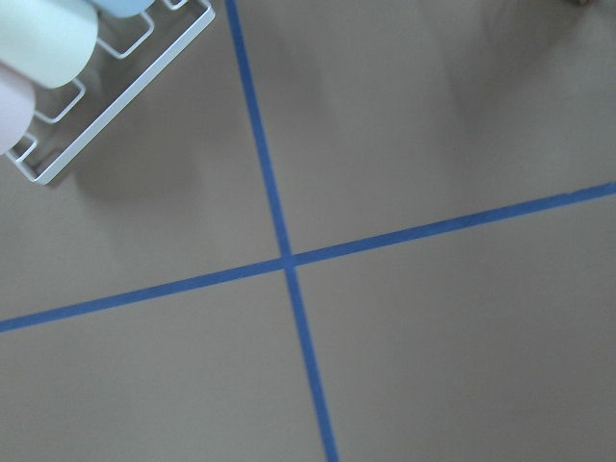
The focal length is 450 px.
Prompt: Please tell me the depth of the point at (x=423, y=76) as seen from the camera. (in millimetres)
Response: 379

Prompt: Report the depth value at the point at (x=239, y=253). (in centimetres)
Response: 37.9

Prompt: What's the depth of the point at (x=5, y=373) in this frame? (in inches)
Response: 15.4

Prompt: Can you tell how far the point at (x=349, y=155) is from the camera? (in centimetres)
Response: 37.8

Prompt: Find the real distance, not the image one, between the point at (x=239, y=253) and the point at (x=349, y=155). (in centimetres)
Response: 12.5

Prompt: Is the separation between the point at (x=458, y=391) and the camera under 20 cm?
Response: Nope

